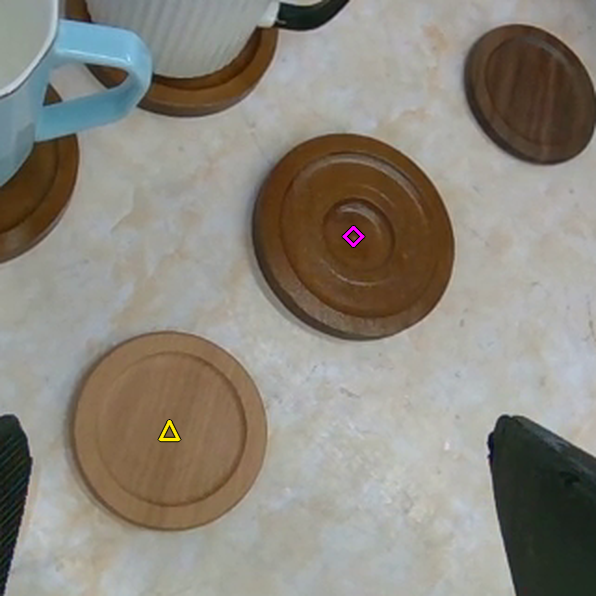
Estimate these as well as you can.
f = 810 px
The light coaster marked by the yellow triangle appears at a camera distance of 364 mm.
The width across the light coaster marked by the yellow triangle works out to 90 mm.
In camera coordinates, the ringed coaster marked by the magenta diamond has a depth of 416 mm.
